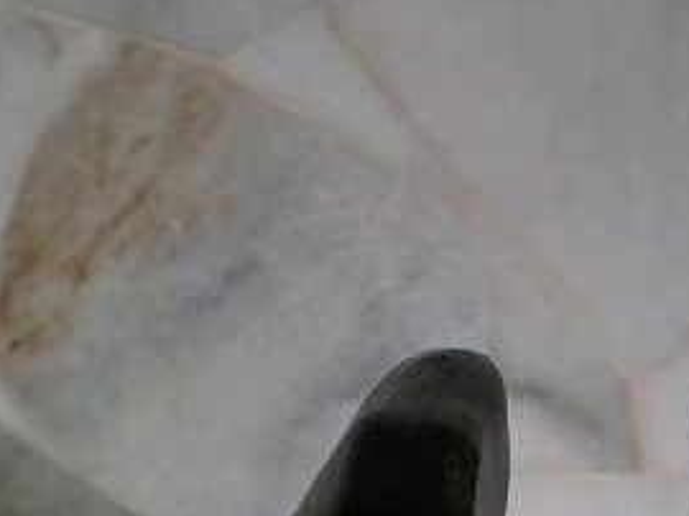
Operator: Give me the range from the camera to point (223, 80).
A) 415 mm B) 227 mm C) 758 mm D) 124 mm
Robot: C
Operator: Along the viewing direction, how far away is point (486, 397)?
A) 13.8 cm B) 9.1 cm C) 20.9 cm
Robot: B
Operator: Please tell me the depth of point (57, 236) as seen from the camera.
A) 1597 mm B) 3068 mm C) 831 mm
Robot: C
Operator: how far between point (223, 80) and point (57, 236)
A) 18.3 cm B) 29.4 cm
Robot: A
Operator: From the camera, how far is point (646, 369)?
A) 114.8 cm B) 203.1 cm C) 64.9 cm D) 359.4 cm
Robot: C
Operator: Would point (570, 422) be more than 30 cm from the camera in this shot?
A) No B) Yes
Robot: B
